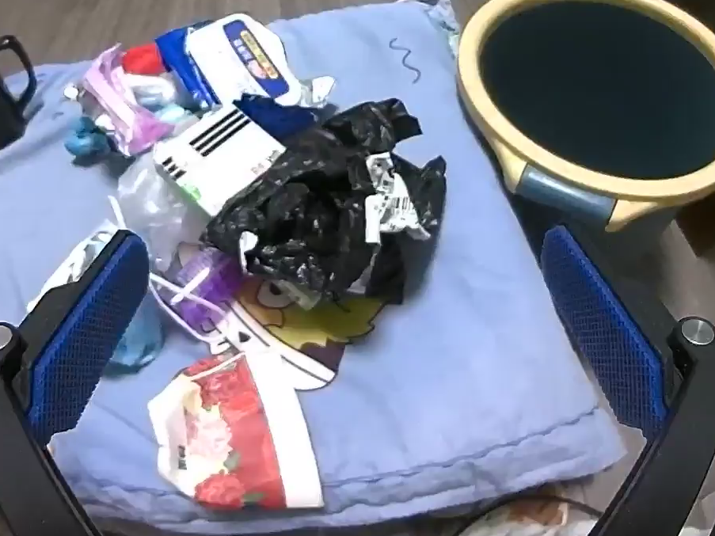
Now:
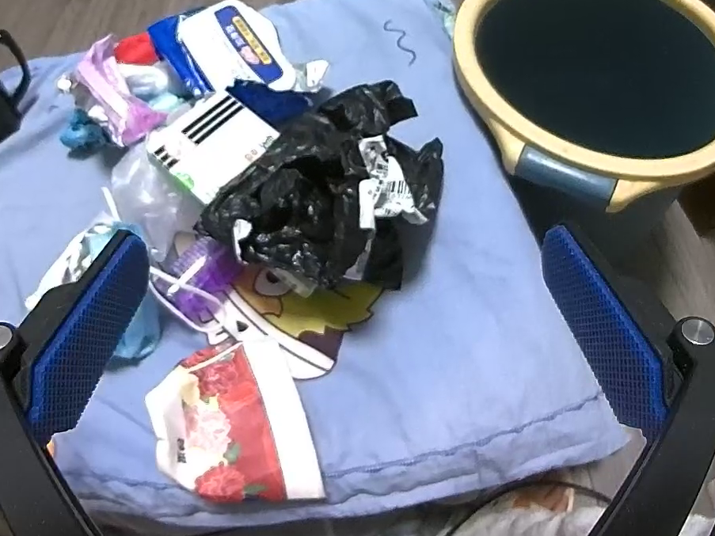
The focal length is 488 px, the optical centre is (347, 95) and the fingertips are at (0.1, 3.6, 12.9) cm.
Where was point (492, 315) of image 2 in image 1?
[491, 329]
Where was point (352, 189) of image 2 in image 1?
[358, 204]
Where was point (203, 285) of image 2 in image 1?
[207, 295]
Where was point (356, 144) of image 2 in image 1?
[363, 160]
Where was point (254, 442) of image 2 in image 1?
[254, 451]
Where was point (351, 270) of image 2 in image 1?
[356, 283]
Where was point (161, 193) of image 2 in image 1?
[166, 203]
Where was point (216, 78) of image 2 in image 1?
[223, 91]
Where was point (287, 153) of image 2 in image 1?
[294, 168]
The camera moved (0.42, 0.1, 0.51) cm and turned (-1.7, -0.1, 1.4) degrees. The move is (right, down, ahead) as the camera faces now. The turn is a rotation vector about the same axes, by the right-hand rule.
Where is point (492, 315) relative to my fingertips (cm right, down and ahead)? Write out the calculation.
In image 1: (491, 329)
Lens distortion: too large to triangulate
Estimated depth ≈ 24.1 cm
Right of the camera ≈ 8.0 cm
Down from the camera ≈ 12.1 cm
From the fingertips = (right, down, depth) − fingertips = (8.0, 12.1, 24.1) − (0.1, 3.6, 12.9) = (7.9, 8.5, 11.2) cm
Would closing now pinch that exact spot? no
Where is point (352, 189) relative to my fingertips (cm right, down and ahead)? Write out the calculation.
In image 1: (358, 204)
Lens distortion: small
Without the rotation = (358, 204) rotated by (1.7, 0.1, -1.4) degrees = (361, 189)
Disparity in x = 361 − 352 = 9 px, too small to triangulate
Estimated depth ≈ 21.8 cm
Right of the camera = (x − centre x) × depth / focal length = (352 − 347) × 21.8 / 488 = 0.2 cm
Down from the camera = (y − centre y) × depth / focal length = (189 − 95) × 21.8 / 488 = 4.2 cm
From the fingertips = (right, down, depth) − fingertips = (0.2, 4.2, 21.8) − (0.1, 3.6, 12.9) = (0.1, 0.6, 8.9) cm
Would closing now pinch that exact spot? no
